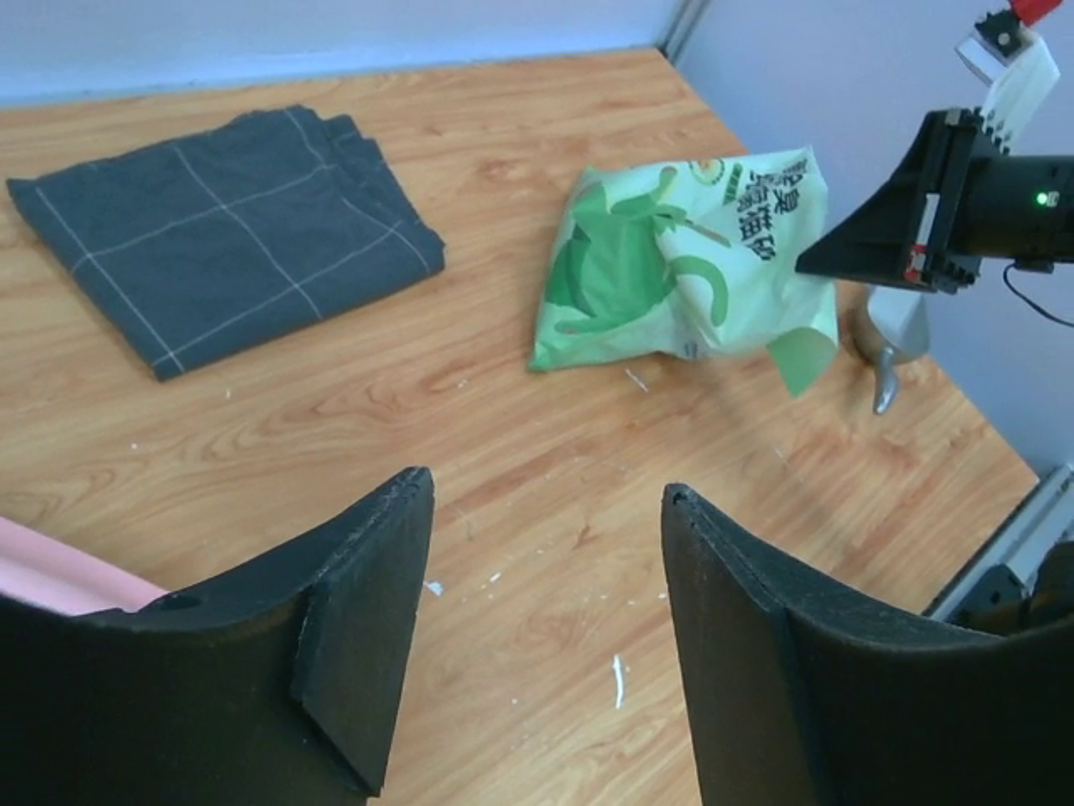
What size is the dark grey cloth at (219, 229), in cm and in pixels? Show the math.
True size ≈ 26.1 cm
Edge pixels: (79, 283), (386, 166)
Apparent size = √((386 - 79)² + (283 - 166)²) = 329 px
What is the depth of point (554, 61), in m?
0.775
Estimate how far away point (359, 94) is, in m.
0.633
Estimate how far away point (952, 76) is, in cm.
67.0
